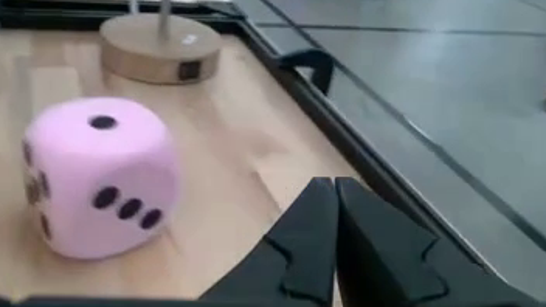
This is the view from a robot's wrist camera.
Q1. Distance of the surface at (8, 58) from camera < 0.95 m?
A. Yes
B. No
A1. A. Yes

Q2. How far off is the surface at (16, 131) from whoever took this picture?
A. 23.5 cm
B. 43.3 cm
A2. B. 43.3 cm

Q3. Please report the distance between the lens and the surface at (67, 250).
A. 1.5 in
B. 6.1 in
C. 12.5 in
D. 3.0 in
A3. C. 12.5 in

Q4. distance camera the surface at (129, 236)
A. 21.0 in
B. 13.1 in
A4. B. 13.1 in

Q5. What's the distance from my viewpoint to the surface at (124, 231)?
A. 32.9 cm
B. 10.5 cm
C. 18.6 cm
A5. A. 32.9 cm

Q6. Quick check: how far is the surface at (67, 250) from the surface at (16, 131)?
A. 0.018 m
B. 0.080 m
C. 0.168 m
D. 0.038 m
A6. C. 0.168 m

